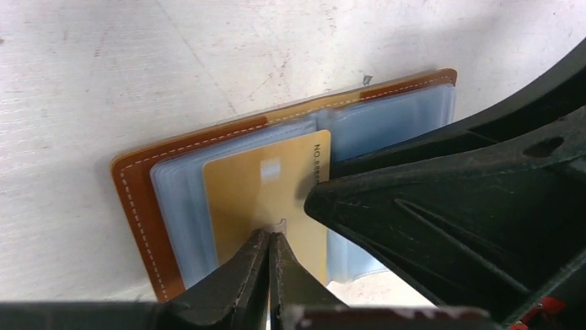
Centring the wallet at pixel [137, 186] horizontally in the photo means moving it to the right.
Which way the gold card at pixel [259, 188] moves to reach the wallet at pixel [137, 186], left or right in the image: left.
